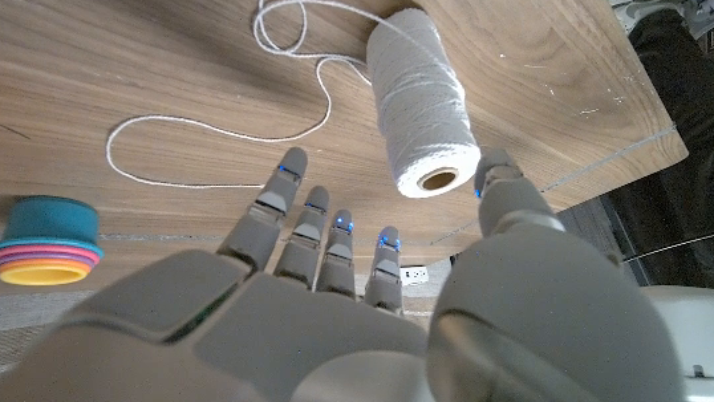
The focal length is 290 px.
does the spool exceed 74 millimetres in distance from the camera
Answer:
yep
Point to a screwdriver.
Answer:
The camera can't see the screwdriver from here.
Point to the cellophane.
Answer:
I can't see the cellophane here.
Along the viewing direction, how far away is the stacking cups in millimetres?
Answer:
About 254 millimetres from the camera.
